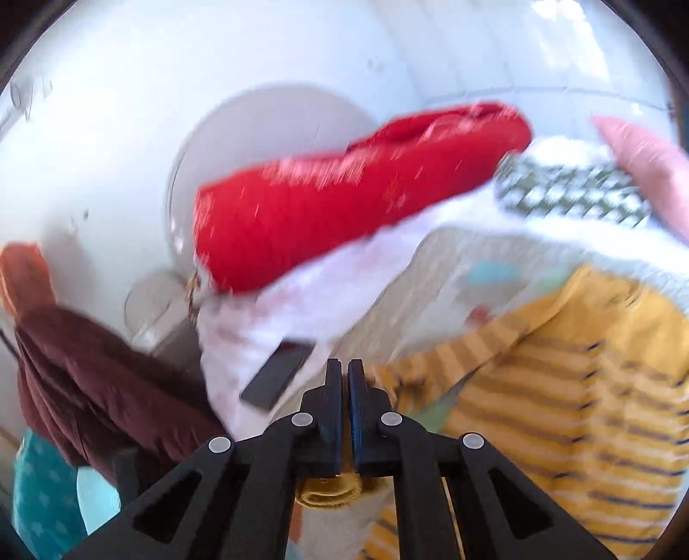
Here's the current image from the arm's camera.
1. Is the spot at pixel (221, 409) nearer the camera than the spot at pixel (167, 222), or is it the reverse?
the spot at pixel (221, 409)
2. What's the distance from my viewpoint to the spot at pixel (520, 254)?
approx. 0.395 m
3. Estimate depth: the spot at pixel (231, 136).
approx. 1.108 m
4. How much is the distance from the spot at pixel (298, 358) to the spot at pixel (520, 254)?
approx. 0.445 m
